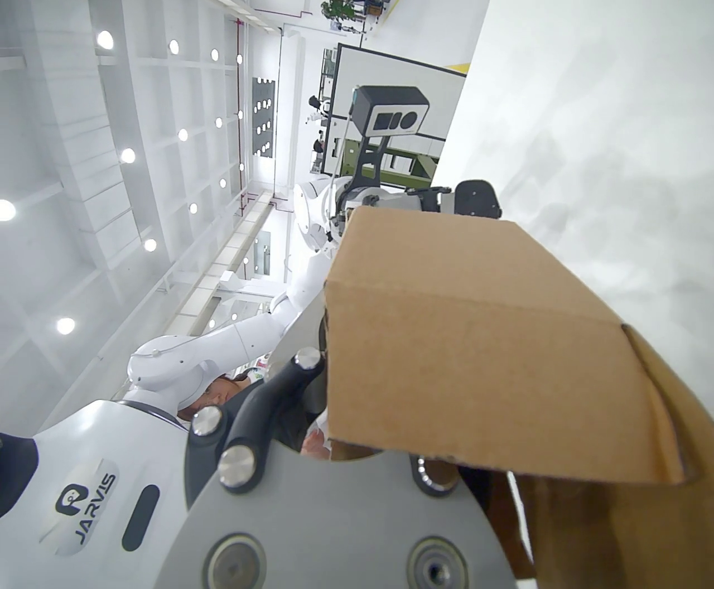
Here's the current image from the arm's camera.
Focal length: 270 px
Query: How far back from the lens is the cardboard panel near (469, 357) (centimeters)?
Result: Roughly 6.0 cm.
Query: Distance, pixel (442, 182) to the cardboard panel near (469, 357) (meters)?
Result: Somewhere around 0.494 m.
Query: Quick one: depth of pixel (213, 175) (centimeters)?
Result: It's about 553.9 cm away.
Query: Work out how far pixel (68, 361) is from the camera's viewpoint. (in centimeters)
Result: 335.4 cm from the camera.
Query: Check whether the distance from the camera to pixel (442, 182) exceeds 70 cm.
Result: no
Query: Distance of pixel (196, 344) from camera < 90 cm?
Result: yes
